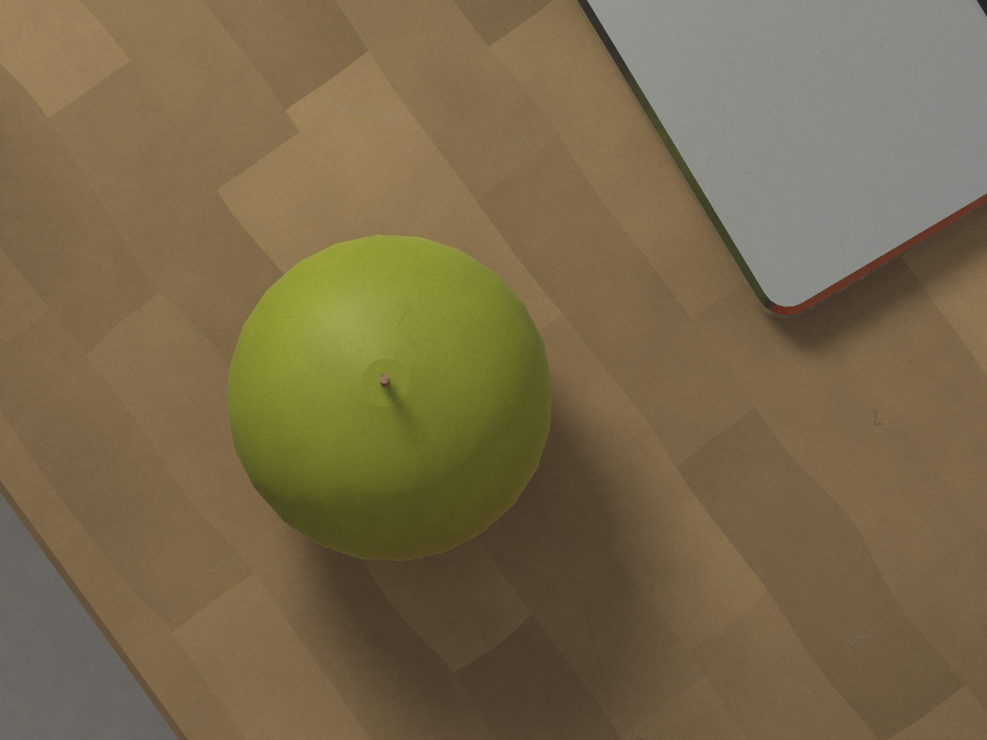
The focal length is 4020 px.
(1) How far is the spot at pixel (x=744, y=1) from the spot at pixel (x=754, y=106)? [centimetres]
Solution: About 2.8 centimetres, straight-line.
(2) How far is the spot at pixel (x=68, y=101) located from the spot at pixel (x=590, y=576)? [centimetres]
Solution: Straight line: 18.9 centimetres.
(3) Estimate the distance between the camera and the spot at pixel (x=36, y=81). [centimetres]
Solution: About 108.0 centimetres from the camera.
(4) Find the depth of the spot at pixel (x=68, y=101). [centimetres]
Solution: About 108.0 centimetres from the camera.
(5) Need depth of the spot at pixel (x=893, y=359) from the camera. [centimetres]
Solution: Roughly 107.1 centimetres from the viewpoint.
(6) Camera-to-spot at pixel (x=590, y=576) range? [centimetres]
Solution: 106.5 centimetres.
